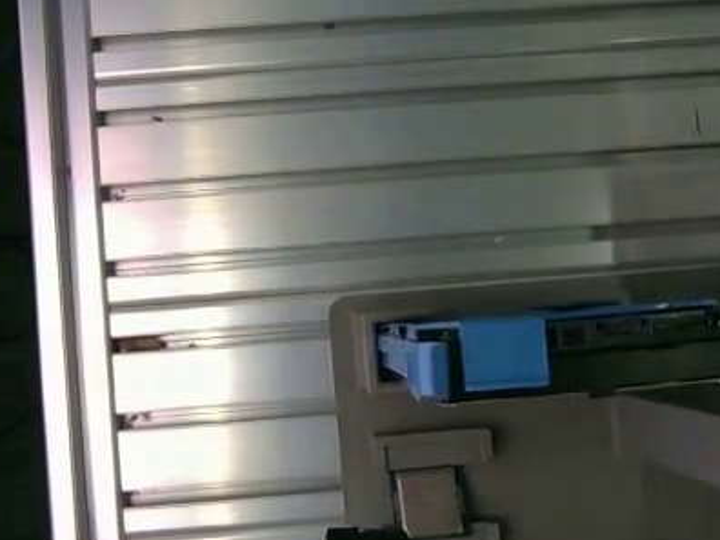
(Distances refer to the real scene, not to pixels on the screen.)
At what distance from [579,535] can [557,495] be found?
24mm

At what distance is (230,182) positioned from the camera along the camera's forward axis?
1.250 feet

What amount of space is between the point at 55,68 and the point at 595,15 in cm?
29.4

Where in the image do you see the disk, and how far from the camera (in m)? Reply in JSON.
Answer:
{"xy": [557, 351], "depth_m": 0.227}

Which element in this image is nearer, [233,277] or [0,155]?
[233,277]

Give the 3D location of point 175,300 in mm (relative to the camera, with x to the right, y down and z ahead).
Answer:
(-97, 16, 374)

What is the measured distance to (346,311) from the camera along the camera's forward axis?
37.3cm

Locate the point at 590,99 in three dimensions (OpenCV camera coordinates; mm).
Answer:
(124, -92, 398)

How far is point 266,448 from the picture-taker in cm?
37.2

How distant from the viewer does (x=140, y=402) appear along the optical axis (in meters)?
0.368

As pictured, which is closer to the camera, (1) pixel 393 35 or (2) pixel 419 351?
(2) pixel 419 351

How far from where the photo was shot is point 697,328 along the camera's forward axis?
23.3 centimetres

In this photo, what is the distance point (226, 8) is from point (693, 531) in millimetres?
370

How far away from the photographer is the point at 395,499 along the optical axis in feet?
1.186

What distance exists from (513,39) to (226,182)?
0.569 feet

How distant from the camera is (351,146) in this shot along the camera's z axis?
38.6 cm

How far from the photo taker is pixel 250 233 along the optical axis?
0.379 meters

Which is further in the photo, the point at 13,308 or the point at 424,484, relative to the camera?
the point at 13,308
